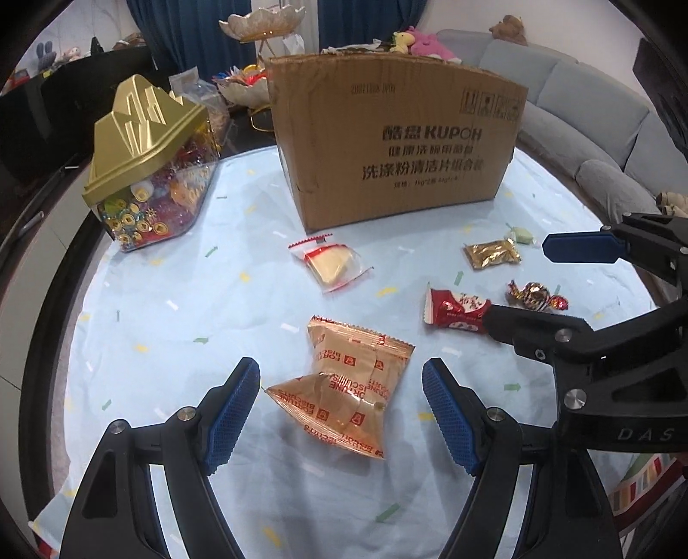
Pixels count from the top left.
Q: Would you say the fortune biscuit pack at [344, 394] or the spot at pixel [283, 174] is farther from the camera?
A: spot at pixel [283, 174]
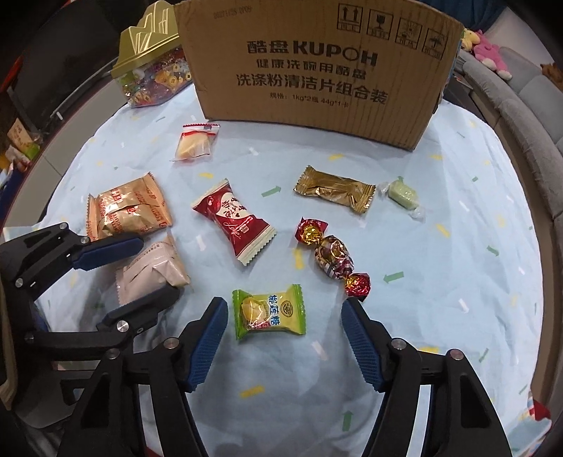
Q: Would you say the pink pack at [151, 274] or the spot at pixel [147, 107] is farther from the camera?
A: spot at pixel [147, 107]
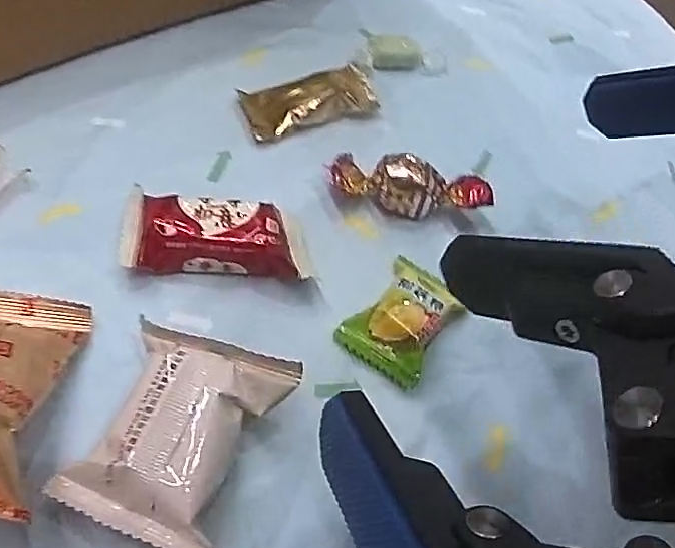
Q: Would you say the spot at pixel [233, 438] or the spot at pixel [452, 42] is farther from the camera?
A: spot at pixel [452, 42]
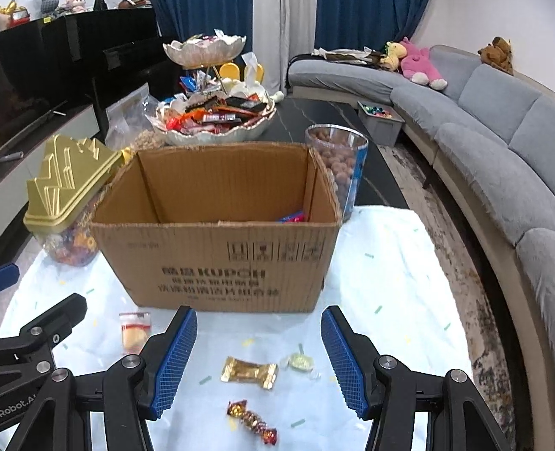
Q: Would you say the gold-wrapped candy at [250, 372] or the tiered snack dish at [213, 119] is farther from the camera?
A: tiered snack dish
